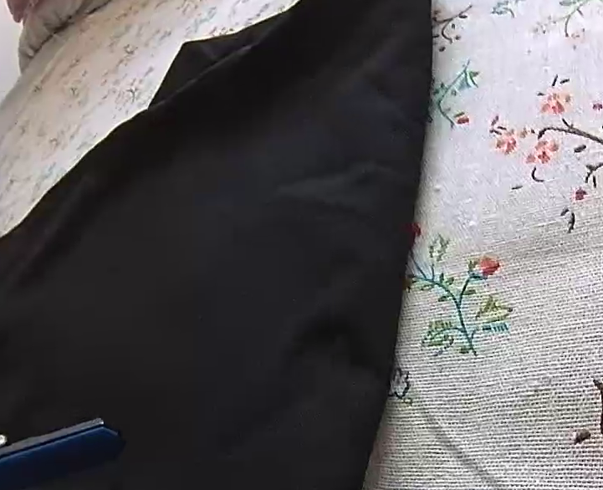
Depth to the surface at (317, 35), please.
27.8 cm
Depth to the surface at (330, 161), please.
23.5 cm
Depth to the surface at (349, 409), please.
16.9 cm
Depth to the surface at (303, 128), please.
26.2 cm
